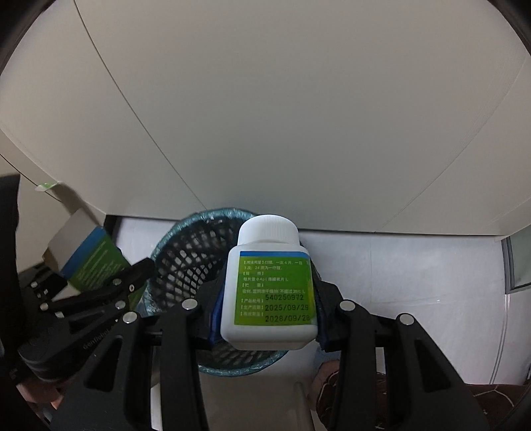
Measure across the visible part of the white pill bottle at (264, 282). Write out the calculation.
Actual size ≈ 3.8 cm
Opposite edges: (225, 282), (312, 282)
Apparent size = 312 − 225 = 87 px
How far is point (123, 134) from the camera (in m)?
0.194
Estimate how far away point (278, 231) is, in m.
0.111
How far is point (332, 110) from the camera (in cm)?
15.5
